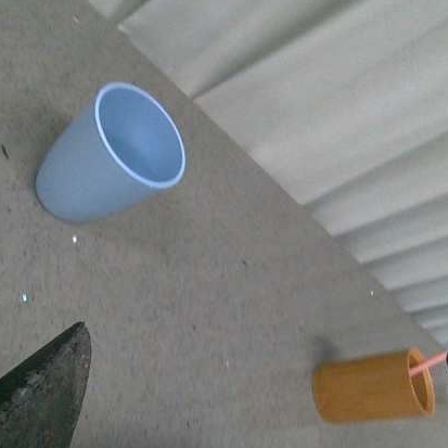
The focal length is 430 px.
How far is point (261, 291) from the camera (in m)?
0.55
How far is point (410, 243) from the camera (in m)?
0.78
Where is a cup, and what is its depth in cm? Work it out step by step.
Location: (130, 140)
Edges: (63, 219), (163, 108)
Size in the image = sqrt((163 - 63)^2 + (219 - 108)^2) = 149 px
Actual size: about 11.6 cm
Depth = focal length * actual size / size in the image = 430 * 11.6 / 149 = 33.5 cm
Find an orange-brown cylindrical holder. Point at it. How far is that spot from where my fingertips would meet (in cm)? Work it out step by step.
Where the fingertips would meet: at (270, 339), depth: about 10.2 cm
Orange-brown cylindrical holder: at (366, 389), depth: about 51.3 cm
Ahead = object depth - fingertip depth = 51.3 - 10.2 = 41.1 cm
Right of the fingertips: about 15.5 cm
Down from the fingertips: about 13.5 cm
Straight-line distance = sqrt(ahead^2 + right^2 + down^2) = sqrt(41.1^2 + 15.5^2 + 13.5^2) = 46.0 cm
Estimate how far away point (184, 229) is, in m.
0.47
